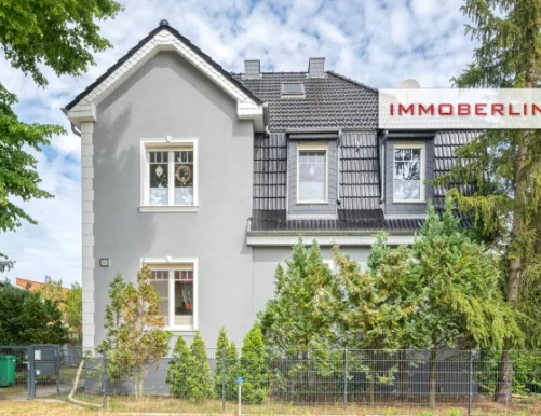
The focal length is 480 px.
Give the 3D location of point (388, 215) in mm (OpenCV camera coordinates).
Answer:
(2881, 143, 12495)

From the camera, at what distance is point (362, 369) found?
32.8 feet

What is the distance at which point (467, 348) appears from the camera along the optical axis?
417 inches

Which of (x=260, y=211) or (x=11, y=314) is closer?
(x=260, y=211)

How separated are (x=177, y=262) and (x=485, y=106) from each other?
25.3 feet

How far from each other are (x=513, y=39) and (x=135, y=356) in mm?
9833

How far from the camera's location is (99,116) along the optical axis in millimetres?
11616

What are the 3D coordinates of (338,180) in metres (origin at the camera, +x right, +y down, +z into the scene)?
(1.72, -0.73, 12.74)

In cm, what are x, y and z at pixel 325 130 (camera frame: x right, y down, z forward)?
(137, -198, 1244)

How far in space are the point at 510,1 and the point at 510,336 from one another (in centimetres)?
652

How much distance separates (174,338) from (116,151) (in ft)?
15.5

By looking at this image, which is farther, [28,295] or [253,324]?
[28,295]

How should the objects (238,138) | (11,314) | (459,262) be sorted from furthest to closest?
(11,314)
(238,138)
(459,262)

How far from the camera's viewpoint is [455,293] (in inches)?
380

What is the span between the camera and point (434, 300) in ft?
32.8

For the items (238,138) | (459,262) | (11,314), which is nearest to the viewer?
(459,262)

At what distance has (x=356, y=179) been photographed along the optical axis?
41.9ft

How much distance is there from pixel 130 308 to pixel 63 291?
15.0 metres

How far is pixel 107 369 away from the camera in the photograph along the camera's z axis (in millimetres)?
10036

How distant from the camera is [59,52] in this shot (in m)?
10.5

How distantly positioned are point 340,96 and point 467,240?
18.3 feet

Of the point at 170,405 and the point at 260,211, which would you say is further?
the point at 260,211

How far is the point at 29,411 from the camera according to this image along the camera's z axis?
378 inches
